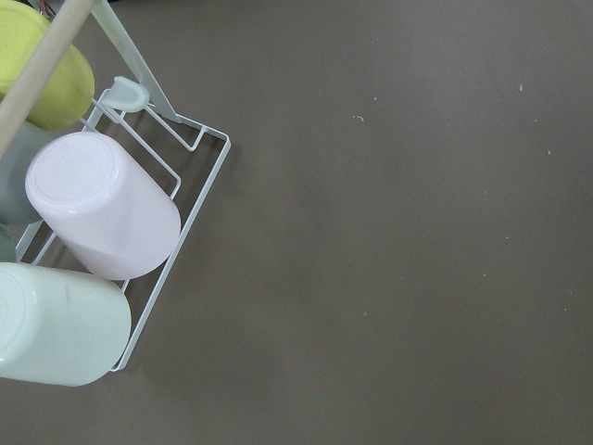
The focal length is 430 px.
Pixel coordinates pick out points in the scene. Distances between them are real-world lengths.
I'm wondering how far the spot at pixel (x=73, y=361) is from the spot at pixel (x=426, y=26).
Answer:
around 437 mm
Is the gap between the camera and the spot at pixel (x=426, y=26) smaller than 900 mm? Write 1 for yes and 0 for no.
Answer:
1
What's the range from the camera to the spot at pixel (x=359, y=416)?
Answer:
around 361 mm
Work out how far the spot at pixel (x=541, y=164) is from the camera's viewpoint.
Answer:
around 414 mm
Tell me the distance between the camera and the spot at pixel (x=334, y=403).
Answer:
around 363 mm
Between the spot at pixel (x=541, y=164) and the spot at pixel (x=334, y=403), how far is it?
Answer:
around 296 mm
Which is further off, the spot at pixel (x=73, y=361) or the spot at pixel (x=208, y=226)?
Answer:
the spot at pixel (x=208, y=226)
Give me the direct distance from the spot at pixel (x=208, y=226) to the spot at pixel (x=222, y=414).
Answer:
around 163 mm
